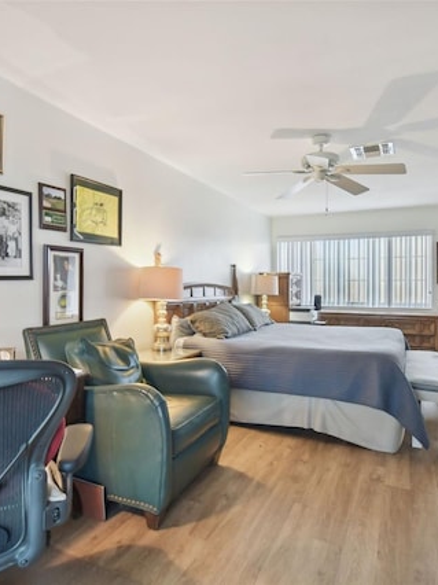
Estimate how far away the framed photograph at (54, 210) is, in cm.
256.1
